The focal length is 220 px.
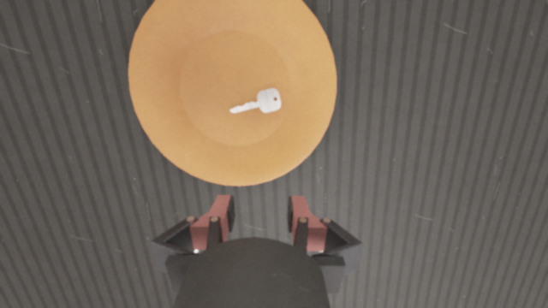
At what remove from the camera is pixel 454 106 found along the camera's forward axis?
23.3 centimetres

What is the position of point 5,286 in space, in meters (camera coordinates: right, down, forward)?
(-0.340, 0.168, 0.279)

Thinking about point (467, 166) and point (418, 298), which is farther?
point (418, 298)

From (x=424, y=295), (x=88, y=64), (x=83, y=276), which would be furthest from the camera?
(x=424, y=295)

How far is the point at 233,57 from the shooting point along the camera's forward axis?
8.18 inches

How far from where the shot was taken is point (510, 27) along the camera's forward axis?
213 mm

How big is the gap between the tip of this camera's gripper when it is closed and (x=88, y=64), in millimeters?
212

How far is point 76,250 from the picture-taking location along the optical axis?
0.27 metres

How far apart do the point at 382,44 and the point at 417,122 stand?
0.295 feet

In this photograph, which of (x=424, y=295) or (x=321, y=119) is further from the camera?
(x=424, y=295)

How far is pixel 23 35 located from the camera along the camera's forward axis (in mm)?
200

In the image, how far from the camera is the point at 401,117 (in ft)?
0.77

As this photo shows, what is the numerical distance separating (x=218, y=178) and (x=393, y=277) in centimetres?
27.0

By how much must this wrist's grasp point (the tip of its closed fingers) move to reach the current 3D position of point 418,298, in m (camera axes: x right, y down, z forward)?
(0.213, 0.163, 0.139)

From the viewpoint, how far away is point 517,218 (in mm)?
277

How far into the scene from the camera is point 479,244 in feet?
0.94

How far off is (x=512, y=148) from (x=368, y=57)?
0.20 m

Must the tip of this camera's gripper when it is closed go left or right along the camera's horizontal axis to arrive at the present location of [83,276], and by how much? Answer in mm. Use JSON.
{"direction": "left", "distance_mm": 232}

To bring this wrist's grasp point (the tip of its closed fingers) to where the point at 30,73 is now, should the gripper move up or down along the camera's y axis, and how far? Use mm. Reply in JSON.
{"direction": "up", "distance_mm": 118}

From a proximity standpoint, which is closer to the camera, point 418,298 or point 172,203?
point 172,203

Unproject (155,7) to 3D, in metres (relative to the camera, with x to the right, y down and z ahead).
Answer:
(-0.099, -0.124, 0.185)

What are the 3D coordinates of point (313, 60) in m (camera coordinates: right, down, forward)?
(0.037, -0.087, 0.204)

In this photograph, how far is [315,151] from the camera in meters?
0.24

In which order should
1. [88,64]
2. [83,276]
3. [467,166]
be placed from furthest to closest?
1. [83,276]
2. [467,166]
3. [88,64]

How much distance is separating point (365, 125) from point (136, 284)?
34.6 centimetres

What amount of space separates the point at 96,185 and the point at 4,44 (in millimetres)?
151

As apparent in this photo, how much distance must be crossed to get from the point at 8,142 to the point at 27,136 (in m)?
0.02
